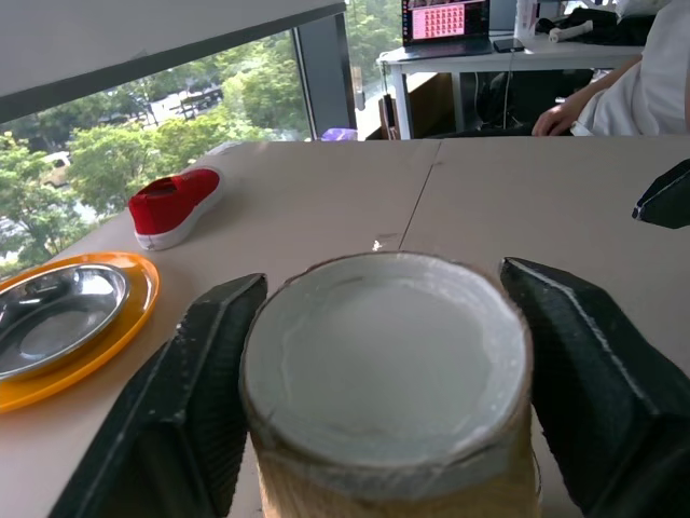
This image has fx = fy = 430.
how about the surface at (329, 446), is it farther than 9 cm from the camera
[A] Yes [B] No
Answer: B
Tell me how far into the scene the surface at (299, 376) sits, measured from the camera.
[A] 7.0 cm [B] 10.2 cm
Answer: A
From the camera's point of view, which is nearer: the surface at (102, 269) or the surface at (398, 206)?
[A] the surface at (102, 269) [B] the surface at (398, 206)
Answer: A
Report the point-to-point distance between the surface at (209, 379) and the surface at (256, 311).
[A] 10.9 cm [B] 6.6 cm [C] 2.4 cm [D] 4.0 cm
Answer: C
